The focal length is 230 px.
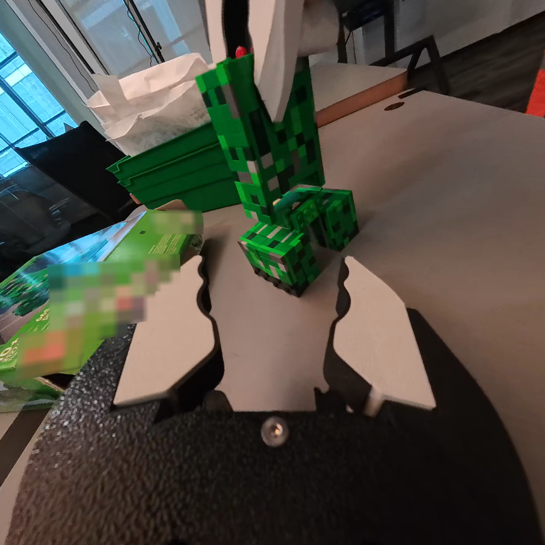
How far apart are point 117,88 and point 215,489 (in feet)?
1.330

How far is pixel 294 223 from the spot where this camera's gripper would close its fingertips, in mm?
58

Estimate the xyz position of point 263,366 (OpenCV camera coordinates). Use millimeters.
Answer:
(-7, 72, 175)

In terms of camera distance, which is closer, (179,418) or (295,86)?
(179,418)

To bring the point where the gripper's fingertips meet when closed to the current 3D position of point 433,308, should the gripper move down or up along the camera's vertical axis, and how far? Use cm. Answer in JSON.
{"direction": "down", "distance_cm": 3.4}

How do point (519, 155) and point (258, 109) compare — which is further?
point (519, 155)

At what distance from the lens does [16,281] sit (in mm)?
307

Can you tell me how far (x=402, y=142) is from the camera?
0.339m

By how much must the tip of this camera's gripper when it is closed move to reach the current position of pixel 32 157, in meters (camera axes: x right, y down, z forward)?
(-0.895, -0.419, 0.707)

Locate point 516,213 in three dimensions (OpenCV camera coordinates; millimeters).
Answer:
(197, -48, 184)

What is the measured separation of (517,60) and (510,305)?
3.496 meters

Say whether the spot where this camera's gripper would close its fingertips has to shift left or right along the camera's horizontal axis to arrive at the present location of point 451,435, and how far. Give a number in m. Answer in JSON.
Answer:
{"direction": "right", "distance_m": 0.041}

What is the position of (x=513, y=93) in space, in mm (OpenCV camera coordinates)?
(1817, -1347, 1723)

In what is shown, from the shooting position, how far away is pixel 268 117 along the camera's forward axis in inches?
5.65

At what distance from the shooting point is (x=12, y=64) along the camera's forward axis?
3.016 meters

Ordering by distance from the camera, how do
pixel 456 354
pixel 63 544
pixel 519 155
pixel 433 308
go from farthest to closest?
1. pixel 519 155
2. pixel 433 308
3. pixel 456 354
4. pixel 63 544

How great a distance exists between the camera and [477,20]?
2.660 metres

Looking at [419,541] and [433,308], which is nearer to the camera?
[419,541]

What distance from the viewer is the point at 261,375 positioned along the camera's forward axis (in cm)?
17.0

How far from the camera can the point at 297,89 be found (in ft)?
0.487

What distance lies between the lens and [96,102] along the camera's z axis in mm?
319

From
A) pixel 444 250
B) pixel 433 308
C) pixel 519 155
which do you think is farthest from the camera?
pixel 519 155

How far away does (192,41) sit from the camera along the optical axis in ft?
9.625

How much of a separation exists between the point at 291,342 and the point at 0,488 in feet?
0.871

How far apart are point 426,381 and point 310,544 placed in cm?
4.7

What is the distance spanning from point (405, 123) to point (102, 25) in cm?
435.0

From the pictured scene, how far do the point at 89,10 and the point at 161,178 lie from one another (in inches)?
167.35
